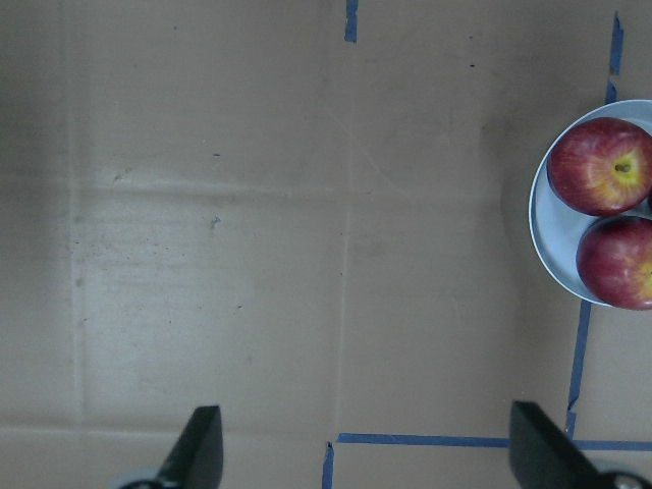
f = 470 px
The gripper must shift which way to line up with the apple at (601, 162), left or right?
right

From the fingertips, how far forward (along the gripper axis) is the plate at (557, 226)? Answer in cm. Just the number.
27.7

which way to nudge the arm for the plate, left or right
right

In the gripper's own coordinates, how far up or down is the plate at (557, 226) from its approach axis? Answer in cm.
4.7 up

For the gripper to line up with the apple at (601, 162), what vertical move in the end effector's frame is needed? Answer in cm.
10.0 up

